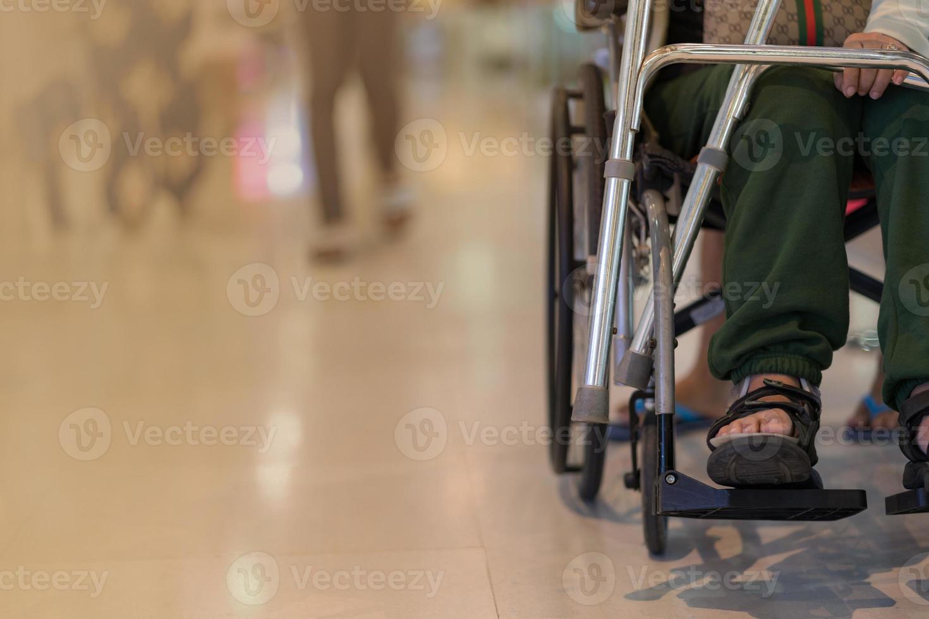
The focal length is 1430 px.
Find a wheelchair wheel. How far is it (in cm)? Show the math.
Position in the image: (593, 233)
Endpoints: (589, 500), (593, 66)
Apparent size = sqrt((593 - 589)^2 + (500 - 66)^2) = 434 px
Physical size ≈ 60.0 cm
Depth = focal length * physical size / apparent size = 1430 * 60.0 / 434 = 197.7 cm
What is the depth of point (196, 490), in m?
2.193
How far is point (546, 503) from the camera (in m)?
2.136
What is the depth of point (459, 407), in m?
2.577
